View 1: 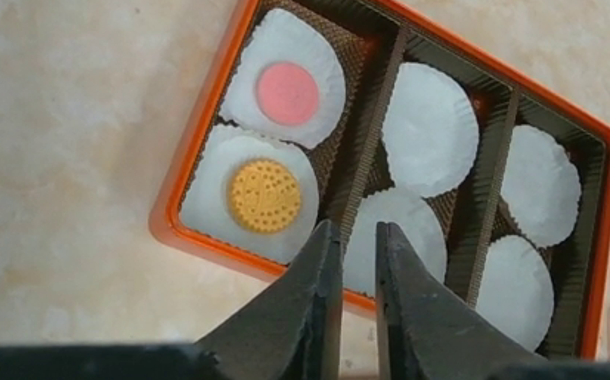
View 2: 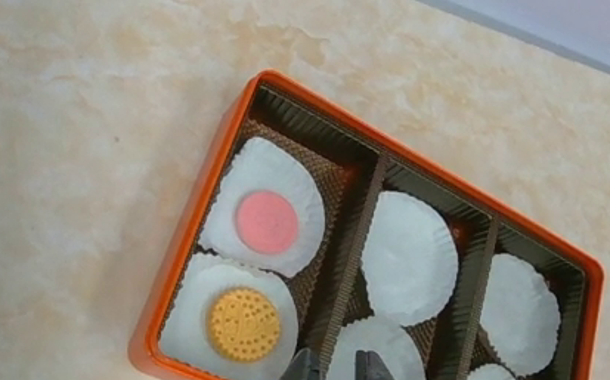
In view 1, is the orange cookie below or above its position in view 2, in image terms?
Above
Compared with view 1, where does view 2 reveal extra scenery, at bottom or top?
Top
